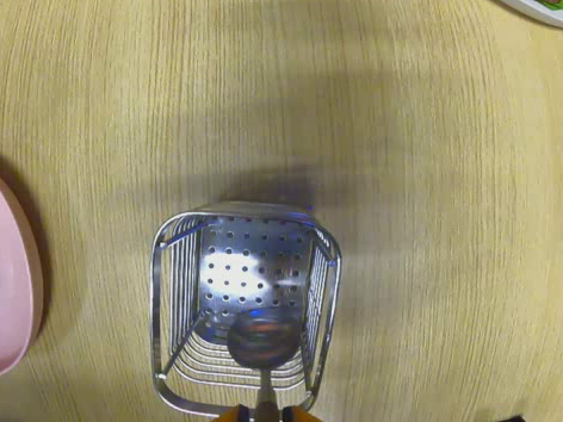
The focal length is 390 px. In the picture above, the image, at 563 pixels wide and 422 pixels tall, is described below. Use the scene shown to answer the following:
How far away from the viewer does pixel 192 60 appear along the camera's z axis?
23.8cm

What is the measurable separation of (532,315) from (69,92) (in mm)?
391

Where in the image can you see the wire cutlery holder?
[242,298]

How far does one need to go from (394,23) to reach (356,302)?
219 mm

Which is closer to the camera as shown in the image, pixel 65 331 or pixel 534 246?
pixel 534 246

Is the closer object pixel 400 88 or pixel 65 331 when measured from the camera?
pixel 400 88

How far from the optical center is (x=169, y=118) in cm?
24.3

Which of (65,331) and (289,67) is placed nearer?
(289,67)

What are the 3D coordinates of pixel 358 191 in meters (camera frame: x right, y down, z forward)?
(0.048, -0.015, 0.242)

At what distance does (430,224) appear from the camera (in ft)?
0.791

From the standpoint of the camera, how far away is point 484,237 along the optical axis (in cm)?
23.9

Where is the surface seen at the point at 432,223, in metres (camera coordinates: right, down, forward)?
(0.098, 0.007, 0.241)

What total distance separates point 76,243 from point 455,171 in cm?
26.7

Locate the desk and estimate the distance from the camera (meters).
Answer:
(402, 168), 0.239 meters

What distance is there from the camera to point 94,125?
246 millimetres

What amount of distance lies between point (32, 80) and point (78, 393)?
303mm

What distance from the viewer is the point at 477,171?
0.235m

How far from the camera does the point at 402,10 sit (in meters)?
0.228

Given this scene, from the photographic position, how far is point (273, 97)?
0.239 meters
